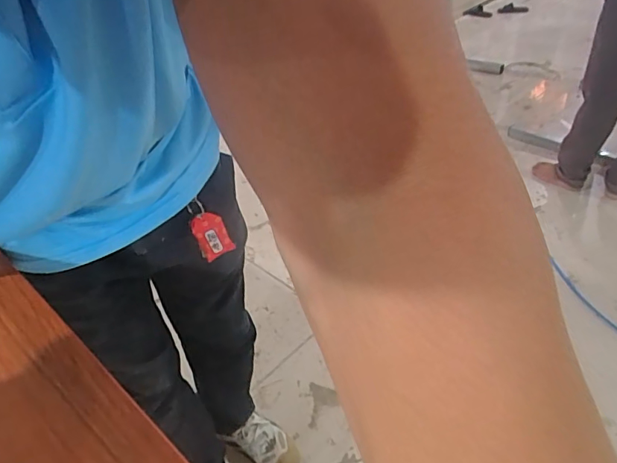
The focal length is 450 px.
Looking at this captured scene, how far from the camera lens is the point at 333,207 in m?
0.11

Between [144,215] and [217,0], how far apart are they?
49.5 centimetres

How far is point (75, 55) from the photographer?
0.747ft

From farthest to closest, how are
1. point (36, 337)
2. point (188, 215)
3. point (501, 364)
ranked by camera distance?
point (188, 215), point (36, 337), point (501, 364)

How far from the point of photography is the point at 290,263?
0.14 metres

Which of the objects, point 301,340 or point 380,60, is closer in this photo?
point 380,60

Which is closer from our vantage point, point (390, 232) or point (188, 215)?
point (390, 232)

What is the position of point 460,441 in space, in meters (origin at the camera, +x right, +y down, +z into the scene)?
(0.033, 0.045, 0.095)

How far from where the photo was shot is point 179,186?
0.59 m

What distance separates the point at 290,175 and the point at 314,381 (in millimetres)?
1217

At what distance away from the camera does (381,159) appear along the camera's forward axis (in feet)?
0.35

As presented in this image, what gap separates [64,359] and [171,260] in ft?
1.04

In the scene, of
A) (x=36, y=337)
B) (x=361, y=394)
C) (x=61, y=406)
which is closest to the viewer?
(x=361, y=394)

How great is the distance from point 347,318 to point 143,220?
1.689 feet

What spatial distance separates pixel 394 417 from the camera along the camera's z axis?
0.344 feet

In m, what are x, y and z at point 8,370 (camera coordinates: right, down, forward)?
(-0.244, 0.113, 0.365)

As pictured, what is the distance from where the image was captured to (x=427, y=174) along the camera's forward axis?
0.10 metres

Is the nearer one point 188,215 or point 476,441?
point 476,441

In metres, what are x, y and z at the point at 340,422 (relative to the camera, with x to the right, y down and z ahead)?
(0.084, 0.498, 1.164)

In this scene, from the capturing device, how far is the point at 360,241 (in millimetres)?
110

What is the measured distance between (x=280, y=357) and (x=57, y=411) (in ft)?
3.44

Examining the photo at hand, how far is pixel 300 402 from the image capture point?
1.23 meters
